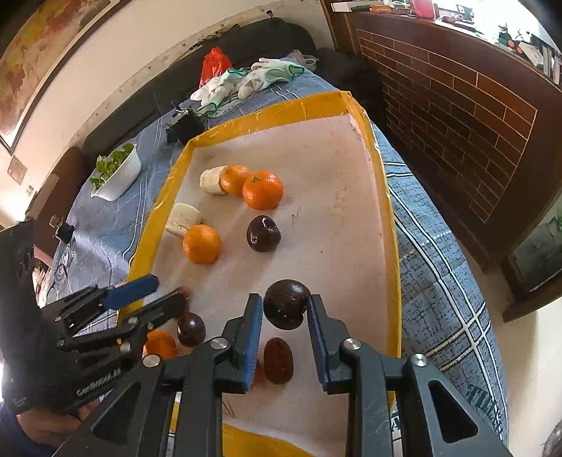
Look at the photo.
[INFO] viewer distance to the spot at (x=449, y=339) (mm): 104
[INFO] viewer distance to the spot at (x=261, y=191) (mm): 193
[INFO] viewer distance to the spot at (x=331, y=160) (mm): 216
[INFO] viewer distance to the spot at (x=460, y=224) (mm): 743
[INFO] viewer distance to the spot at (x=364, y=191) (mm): 181
